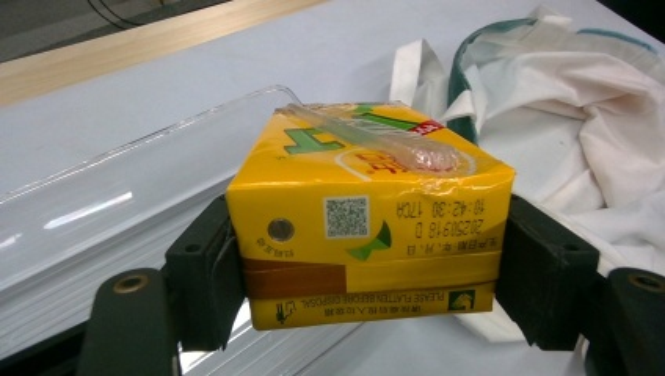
> Which is closest to the camera between the carton seen at <369, 227> and the container seen at <101, 204>?
The carton.
> Range to the spot at <618, 171> in meters?
0.308 m.
> From the camera, how far is the spot at <490, 332> in meters?
0.235 m.
> Does the spot at <574, 86> fall at a range of less than 0.8 m from the camera? True or false?
True.
> Please estimate how far the container seen at <101, 204> lies from the carton seen at <369, 227>. [meters]
0.258 m.
